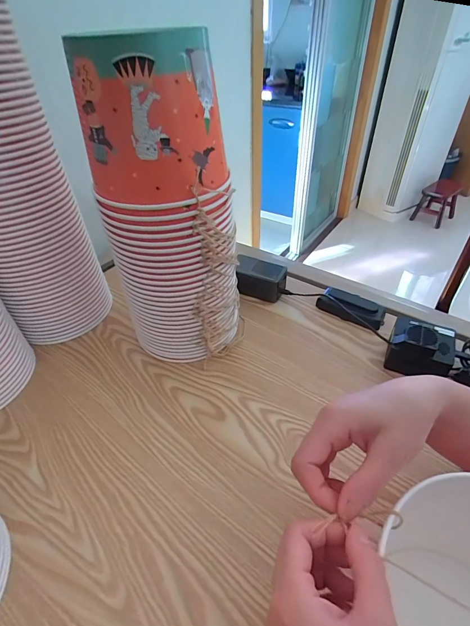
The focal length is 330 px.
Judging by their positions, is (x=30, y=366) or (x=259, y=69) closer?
(x=30, y=366)

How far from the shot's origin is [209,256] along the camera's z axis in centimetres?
38.4

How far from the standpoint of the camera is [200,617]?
0.284 m

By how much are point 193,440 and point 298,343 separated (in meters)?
0.216

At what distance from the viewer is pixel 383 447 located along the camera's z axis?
225mm

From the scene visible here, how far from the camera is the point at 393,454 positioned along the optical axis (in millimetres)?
223

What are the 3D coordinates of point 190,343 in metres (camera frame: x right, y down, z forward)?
(-0.063, 0.044, 0.472)

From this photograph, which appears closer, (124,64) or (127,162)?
(124,64)

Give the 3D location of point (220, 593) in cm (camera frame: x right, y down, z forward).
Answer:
(-1.3, 24.9, 29.6)

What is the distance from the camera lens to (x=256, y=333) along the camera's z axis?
53.0 centimetres

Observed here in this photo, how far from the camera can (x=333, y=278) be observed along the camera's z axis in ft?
2.118

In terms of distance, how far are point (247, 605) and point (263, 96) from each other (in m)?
2.491

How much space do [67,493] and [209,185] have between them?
36.3 cm

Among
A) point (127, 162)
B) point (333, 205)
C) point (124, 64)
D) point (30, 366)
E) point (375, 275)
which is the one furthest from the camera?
point (333, 205)

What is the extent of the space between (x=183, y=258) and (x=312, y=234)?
1.993 metres

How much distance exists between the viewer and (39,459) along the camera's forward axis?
38.9 cm

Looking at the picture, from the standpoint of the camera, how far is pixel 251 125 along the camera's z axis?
4.095ft

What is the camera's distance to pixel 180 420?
42.3cm

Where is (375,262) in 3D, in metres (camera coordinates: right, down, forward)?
(0.852, -0.309, 2.019)

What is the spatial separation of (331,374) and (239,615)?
0.289 m

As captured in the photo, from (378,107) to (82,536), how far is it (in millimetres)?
2255

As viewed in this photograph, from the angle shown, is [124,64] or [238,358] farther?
[238,358]

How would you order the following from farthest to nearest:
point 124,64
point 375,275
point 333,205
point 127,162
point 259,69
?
point 333,205
point 375,275
point 259,69
point 127,162
point 124,64
